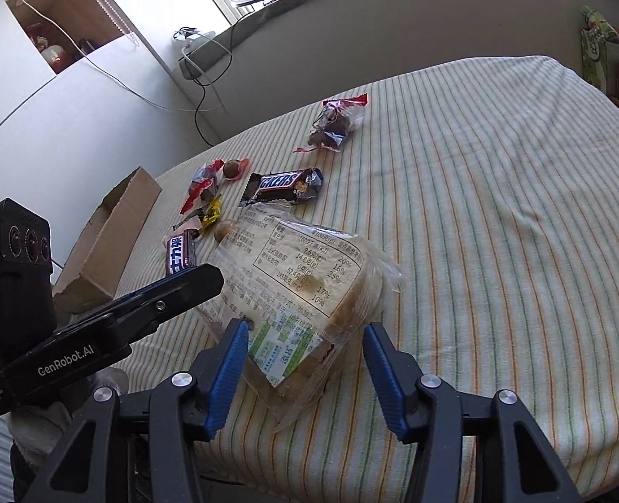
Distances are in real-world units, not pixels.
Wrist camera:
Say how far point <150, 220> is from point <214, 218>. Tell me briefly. 20.2 centimeters
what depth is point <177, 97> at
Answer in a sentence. Point <177, 97> sits about 66.6 centimeters away.
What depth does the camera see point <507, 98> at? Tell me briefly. Roughly 18.5 centimeters from the viewpoint.
